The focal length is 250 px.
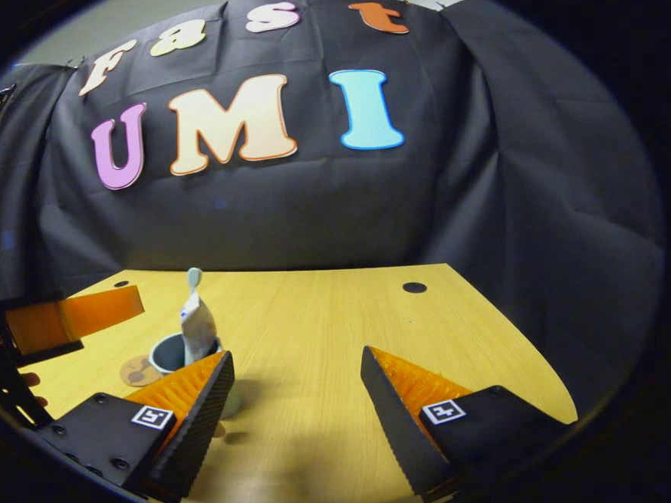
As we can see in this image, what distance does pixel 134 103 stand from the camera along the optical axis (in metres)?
0.502

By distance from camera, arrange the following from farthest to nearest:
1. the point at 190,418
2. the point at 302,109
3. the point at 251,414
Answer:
the point at 302,109 → the point at 251,414 → the point at 190,418

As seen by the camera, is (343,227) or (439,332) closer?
(439,332)

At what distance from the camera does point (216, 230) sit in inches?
26.25

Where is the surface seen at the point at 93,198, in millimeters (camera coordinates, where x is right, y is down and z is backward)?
(-928, -243, -582)

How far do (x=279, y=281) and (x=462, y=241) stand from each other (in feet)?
1.810

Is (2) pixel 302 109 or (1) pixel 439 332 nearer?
(1) pixel 439 332

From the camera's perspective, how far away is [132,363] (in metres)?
0.248

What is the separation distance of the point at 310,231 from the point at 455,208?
0.441m

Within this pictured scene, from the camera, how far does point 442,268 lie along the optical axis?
66.3cm

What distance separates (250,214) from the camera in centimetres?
65.9

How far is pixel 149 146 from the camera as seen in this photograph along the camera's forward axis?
567 mm

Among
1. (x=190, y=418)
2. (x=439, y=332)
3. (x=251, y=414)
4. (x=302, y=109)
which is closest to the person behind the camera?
(x=190, y=418)

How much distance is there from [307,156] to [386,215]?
0.287 metres

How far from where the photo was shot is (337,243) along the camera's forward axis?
0.694 meters

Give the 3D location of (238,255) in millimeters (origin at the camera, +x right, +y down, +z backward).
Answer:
(-290, 15, -693)

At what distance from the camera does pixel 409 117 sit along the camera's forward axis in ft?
1.934

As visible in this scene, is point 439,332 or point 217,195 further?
point 217,195

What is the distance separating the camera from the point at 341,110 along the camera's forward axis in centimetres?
59.1

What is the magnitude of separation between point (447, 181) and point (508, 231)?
26.1cm

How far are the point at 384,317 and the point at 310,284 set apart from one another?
234mm

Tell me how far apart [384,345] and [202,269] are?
62.2 centimetres

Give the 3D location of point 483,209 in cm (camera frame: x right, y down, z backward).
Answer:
(45.2, -13.8, -63.6)
